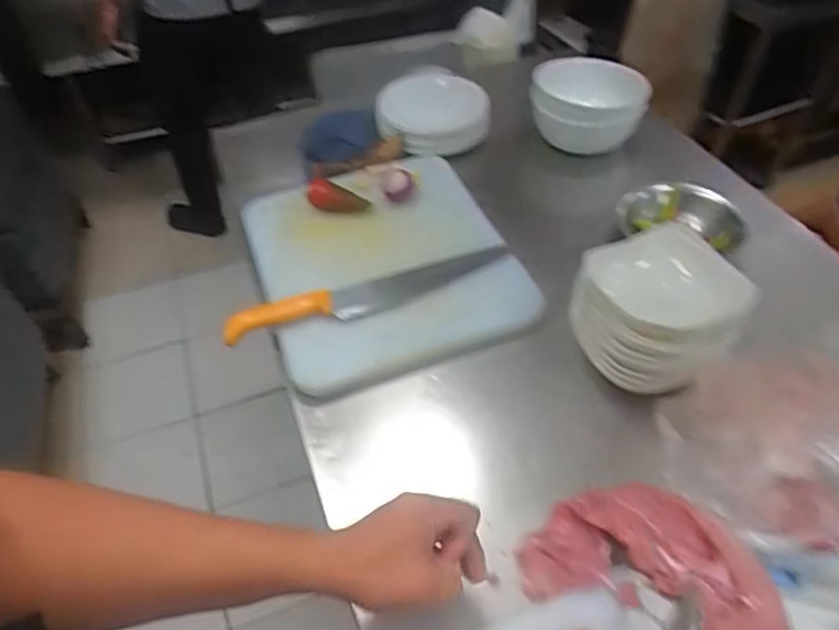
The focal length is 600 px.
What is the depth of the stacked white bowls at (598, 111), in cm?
106.3
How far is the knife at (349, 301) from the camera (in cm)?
78.5
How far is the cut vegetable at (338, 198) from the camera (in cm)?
92.7
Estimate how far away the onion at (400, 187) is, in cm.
92.9
